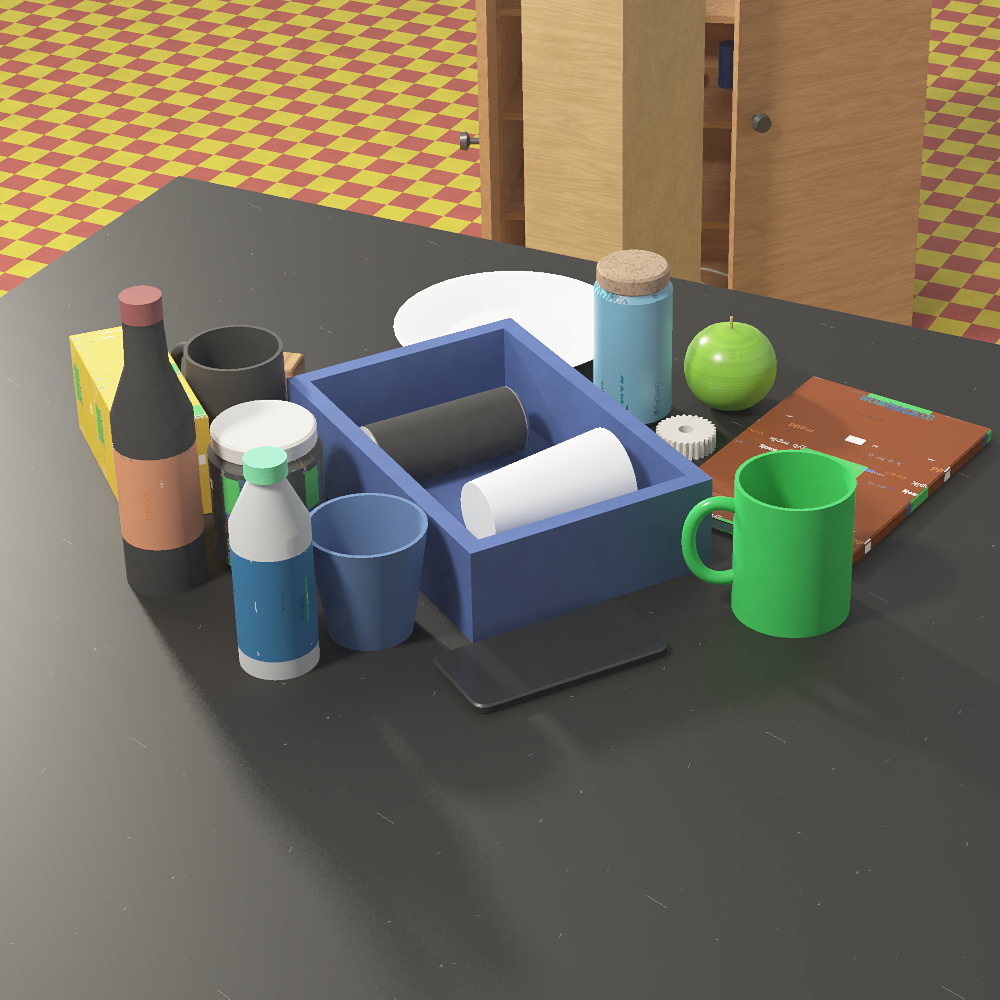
Please tell me the depth of the mug at [785, 542] as seen from the camera. A rough figure will do. -> 1.9 metres
Find the distance between the gear at [689, 435] and the mug at [785, 542]. A rough figure will do. -> 0.3 metres
How far into the scene is the jar at [634, 332], counting from the camera? A rough figure will do. -> 2.2 metres
Let me know the depth of the phone at [549, 656]. A rough figure will do. -> 1.9 metres
Measure the straight-line distance from the spot at pixel [156, 455] to the jar at [634, 332]. A rough figure will do. -> 0.4 metres
How distant is the spot at pixel [196, 838] from the phone at [549, 656]? A rough figure will do. -> 0.3 metres
